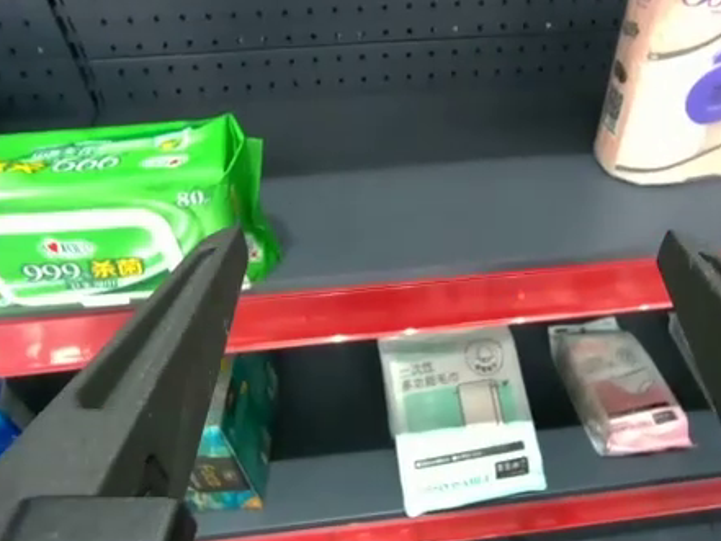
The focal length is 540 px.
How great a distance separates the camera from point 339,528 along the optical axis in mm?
671

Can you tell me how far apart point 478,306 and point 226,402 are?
33.4 centimetres

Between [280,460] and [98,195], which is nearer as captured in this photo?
[98,195]

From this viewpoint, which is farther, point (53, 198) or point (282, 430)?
point (282, 430)

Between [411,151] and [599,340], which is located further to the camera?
[599,340]

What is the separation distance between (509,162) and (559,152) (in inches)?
1.99

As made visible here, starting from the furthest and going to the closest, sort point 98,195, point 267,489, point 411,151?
point 267,489 → point 411,151 → point 98,195

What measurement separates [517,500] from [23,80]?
0.748 m

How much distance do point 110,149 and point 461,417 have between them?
1.734 feet

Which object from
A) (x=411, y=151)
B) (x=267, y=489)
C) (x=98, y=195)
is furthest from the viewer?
(x=267, y=489)

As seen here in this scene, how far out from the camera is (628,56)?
1.241 feet

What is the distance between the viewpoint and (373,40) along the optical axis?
0.573m

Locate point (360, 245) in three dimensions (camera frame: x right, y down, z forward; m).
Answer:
(0.000, -0.018, 0.401)

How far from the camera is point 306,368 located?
32.80 inches

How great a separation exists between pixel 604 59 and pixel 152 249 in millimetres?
527

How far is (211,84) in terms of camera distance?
0.599 m

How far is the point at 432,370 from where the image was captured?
71.1 cm

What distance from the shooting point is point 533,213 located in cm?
41.5

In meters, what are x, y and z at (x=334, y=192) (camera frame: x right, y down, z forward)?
(-0.022, -0.066, 0.458)

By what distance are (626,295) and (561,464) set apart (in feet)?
1.383

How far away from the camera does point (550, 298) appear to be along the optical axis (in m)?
0.370

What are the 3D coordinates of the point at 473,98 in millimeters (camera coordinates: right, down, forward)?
(122, -186, 572)

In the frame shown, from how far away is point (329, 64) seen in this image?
0.587 m
